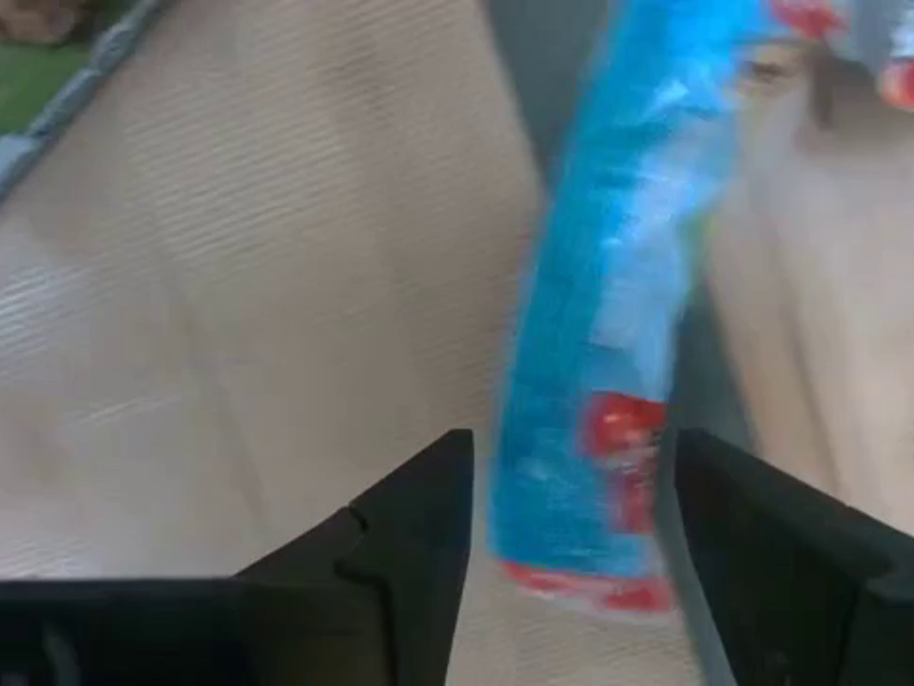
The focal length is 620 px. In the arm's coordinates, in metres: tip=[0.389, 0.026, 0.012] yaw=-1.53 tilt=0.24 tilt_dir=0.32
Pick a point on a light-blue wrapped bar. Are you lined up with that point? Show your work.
Light-blue wrapped bar: pixel (602, 303)
Spot straight below the gripper: (577, 450)
Offset right in the picture ≈ 0.003 m
Offset up in the picture ≈ 0.026 m
Picture right, in the arm's axes = (cos(yaw), sin(yaw)) = (cos(-1.53), sin(-1.53)) = (0.041, -0.999)
Picture up, in the arm's axes = (-sin(yaw), cos(yaw)) = (0.999, 0.041)
Move = offset right × picture right + offset up × picture up = 0.003 × (0.041, -0.999) + 0.026 × (0.999, 0.041) = (0.026, -0.002) m
New position = tip + move = (0.389, 0.026) + (0.026, -0.002) = (0.415, 0.024) m
Length of the move = √(0.026² + (-0.002)²) = 0.026 m
Lined up (within 0.02 m)? 0.026 ≥ 0.02, so no
